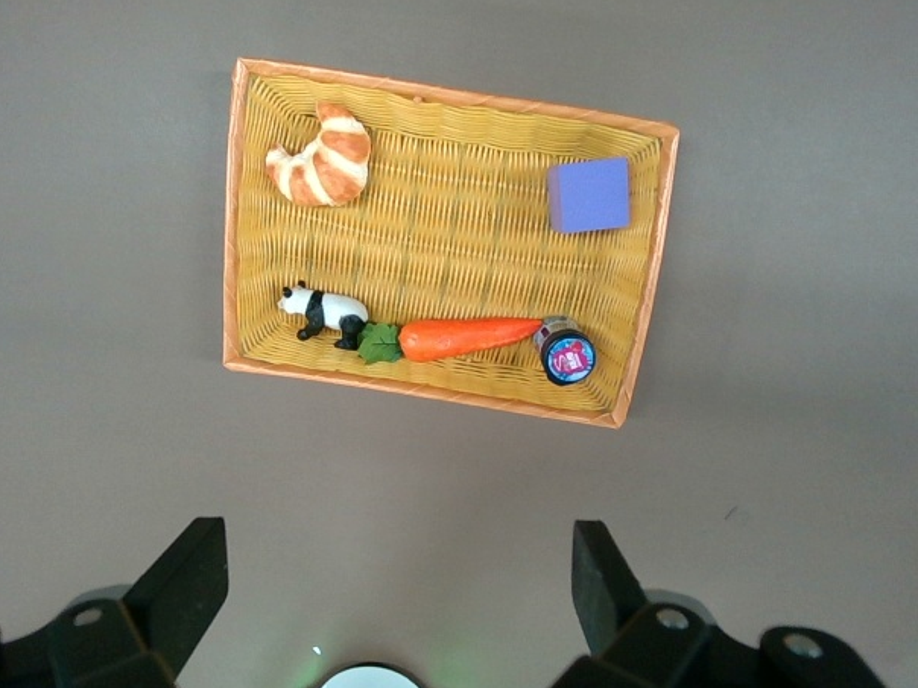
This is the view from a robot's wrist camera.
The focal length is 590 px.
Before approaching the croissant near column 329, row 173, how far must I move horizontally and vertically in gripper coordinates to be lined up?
Move the gripper 3.5in left and 6.9in up.
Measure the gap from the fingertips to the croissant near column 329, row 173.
17.2in away.
